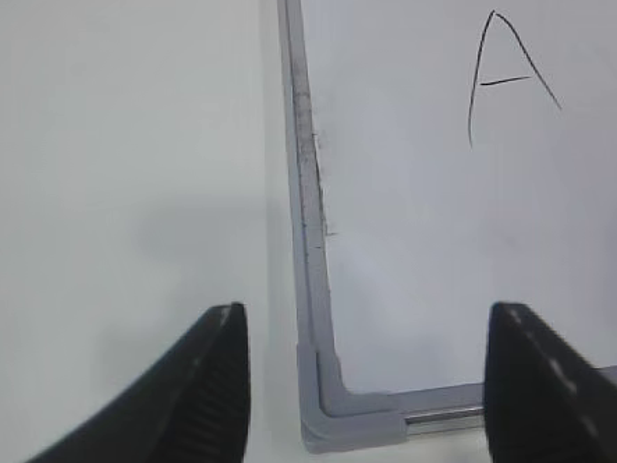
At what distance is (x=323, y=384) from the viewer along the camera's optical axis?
1.096ft

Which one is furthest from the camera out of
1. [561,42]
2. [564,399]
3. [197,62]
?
[197,62]

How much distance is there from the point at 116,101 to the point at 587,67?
0.320 m

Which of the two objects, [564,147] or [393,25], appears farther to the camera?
[393,25]

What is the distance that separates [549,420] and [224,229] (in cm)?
32.3

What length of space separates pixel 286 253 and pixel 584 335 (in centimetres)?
16.1

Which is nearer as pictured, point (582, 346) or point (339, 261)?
point (582, 346)

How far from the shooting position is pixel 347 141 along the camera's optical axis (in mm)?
424

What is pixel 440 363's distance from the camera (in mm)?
335

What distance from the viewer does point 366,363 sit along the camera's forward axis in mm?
340

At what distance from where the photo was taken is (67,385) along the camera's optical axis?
1.175 ft

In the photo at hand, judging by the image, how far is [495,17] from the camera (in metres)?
0.479

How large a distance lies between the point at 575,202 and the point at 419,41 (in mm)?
168

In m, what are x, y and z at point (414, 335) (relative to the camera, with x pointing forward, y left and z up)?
(0.344, -0.053, -0.052)

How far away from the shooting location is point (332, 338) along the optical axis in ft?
1.145

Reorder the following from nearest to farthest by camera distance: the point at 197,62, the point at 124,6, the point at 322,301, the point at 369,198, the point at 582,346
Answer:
1. the point at 582,346
2. the point at 322,301
3. the point at 369,198
4. the point at 197,62
5. the point at 124,6

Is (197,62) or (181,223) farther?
(197,62)

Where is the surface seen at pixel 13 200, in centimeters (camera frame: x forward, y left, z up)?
(43.5, 18.0, 2.0)

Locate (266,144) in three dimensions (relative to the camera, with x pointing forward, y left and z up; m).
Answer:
(0.437, 0.027, 0.056)

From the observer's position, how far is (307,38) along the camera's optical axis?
489 millimetres

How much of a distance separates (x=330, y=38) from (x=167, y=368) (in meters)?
0.422

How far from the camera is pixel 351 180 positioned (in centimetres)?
40.6

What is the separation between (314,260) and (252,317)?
4.4 cm
